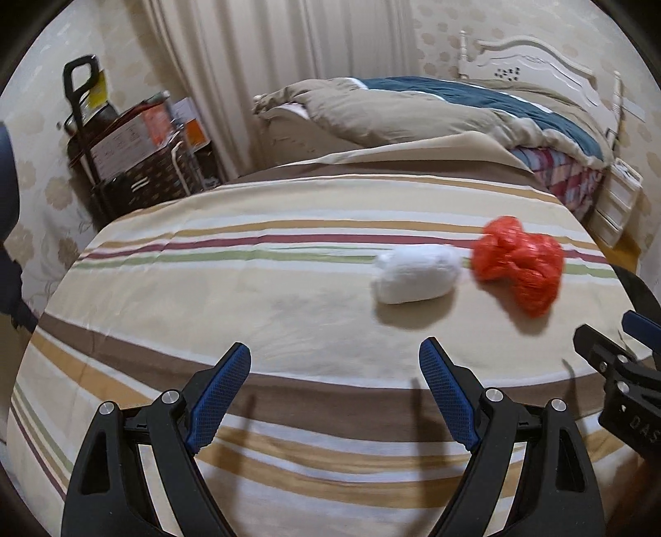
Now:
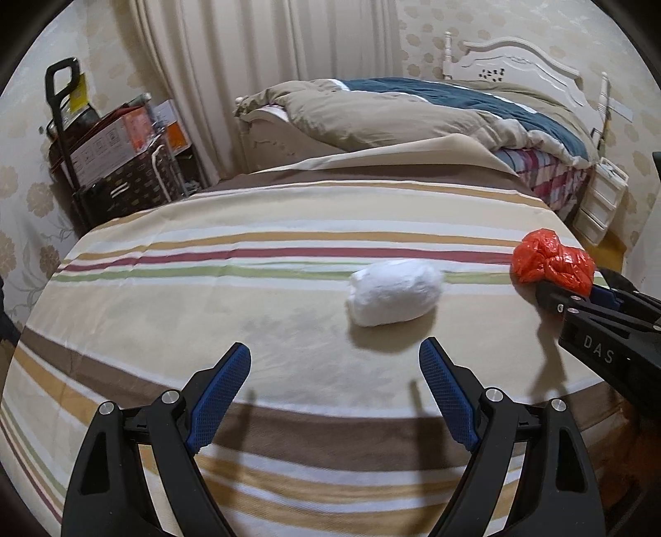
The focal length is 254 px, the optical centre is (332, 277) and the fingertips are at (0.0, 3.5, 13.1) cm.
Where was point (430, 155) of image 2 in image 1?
[448, 151]
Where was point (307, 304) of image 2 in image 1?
[334, 284]
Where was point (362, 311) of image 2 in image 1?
[388, 287]
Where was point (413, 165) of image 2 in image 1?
[432, 161]
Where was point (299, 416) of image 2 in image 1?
[326, 387]
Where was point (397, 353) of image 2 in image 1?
[420, 329]
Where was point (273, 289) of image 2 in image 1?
[301, 271]
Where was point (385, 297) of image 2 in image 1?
[410, 273]
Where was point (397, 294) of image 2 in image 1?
[422, 271]
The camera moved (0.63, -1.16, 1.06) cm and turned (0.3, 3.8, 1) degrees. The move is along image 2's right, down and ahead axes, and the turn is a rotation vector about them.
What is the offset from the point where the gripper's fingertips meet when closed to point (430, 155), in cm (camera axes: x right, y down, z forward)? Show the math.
Same point in image 1: (448, 151)
Lens distortion: too large to triangulate
Depth ≈ 26.1 cm
Right of the camera ≈ 11.7 cm
Down from the camera ≈ -14.6 cm
From the fingertips = (right, down, depth) - fingertips = (11.7, -14.6, 26.1) - (0.0, 3.5, 13.1) = (11.7, -18.1, 13.0) cm
Between the fingers? no
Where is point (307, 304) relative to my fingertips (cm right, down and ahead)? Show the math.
Same point in image 1: (334, 284)
Lens distortion: small
With the camera's turn undone = (334, 284) rotated by (-0.3, -3.8, -1) degrees = (317, 285)
Parallax in y = 285 - 304 = -19 px
Pixels from centre = 285 - 277 = 8 px
Depth = (focal length × move down - pixels from centre × move ahead) / parallax = (254 × (-1.16) - 8 × 1.06) / (-19) = (-294.64 - 8.48) / (-19) = -303.12 / (-19) = 16.0 cm
Right of the camera = (x - centre x) × depth / focal length = (307 - 332) × 16.0 / 254 = -1.6 cm
Down from the camera = (y - centre y) × depth / focal length = (304 - 277) × 16.0 / 254 = 1.7 cm
From the fingertips = (right, down, depth) - fingertips = (-1.6, 1.7, 16.0) - (0.0, 3.5, 13.1) = (-1.6, -1.8, 2.9) cm
Between the fingers? no
